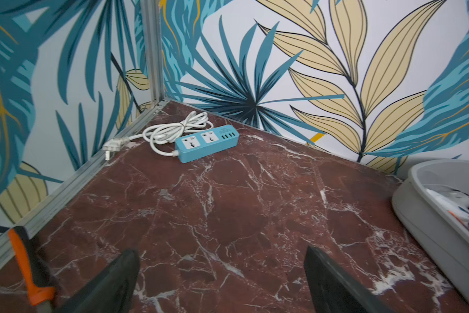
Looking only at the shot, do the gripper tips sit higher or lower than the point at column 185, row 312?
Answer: higher
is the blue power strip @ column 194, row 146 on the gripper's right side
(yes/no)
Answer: no
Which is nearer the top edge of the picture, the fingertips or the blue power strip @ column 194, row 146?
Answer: the blue power strip @ column 194, row 146
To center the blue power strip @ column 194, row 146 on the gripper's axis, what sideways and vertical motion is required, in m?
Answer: 0.059 left, 0.072 down
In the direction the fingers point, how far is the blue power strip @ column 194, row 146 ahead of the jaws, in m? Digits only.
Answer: 0.297
